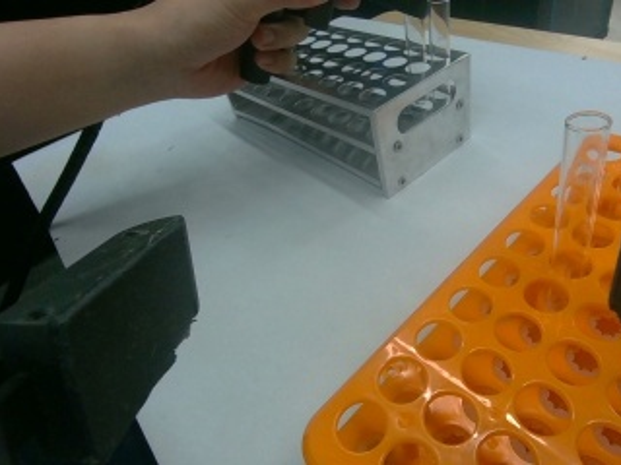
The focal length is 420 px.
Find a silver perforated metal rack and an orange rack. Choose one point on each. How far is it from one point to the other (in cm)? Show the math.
Silver perforated metal rack: pixel (371, 103), depth: about 27.9 cm
Orange rack: pixel (511, 378), depth: about 15.6 cm
Gap in the image plane: about 14.9 cm
Depth gap = 27.9 - 15.6 = 12.3 cm
Distance = sqrt(gap in the image plane^2 + depth gap^2) = sqrt(14.9^2 + 12.3^2) = 19.3 cm
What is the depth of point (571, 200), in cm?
16.6
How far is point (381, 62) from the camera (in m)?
0.32
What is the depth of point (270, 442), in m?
0.20
